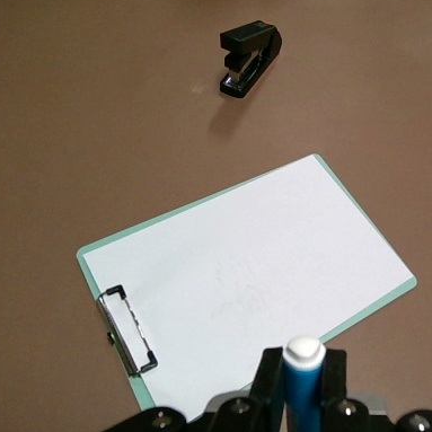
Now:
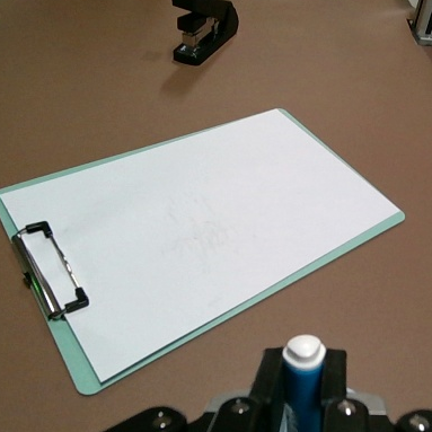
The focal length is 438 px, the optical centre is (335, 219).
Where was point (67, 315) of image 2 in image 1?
[142, 374]
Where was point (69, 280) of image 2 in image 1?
[141, 342]
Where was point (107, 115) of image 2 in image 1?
[163, 162]
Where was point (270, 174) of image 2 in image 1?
[303, 233]
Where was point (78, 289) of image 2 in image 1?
[149, 352]
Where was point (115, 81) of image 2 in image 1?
[168, 120]
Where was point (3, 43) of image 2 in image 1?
[70, 74]
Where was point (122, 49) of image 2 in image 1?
[173, 77]
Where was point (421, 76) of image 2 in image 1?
out of view
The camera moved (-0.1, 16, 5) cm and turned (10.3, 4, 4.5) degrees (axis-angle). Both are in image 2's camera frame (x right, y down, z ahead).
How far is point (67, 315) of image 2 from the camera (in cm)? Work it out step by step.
In image 1: (142, 374)
Lens distortion: small
Corrected for the turn = (142, 374) rotated by (-10.3, -4, -4.5) degrees = (102, 496)
Parallax in y = 496 - 315 = 181 px
Pixels from centre = 496 - 219 = 277 px
Depth = (focal length * move down - pixels from centre * move ahead) / parallax = (438 * 16 - 277 * 5) / 181 = (7008 - 1385) / 181 = 5623 / 181 = 31.1 cm
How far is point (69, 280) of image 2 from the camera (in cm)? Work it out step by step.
In image 1: (141, 342)
Lens distortion: small
Corrected for the turn = (141, 342) rotated by (-10.3, -4, -4.5) degrees = (101, 457)
Parallax in y = 457 - 280 = 177 px
Pixels from centre = 457 - 219 = 238 px
Depth = (focal length * move down - pixels from centre * move ahead) / parallax = (438 * 16 - 238 * 5) / 177 = (7008 - 1190) / 177 = 5818 / 177 = 32.9 cm
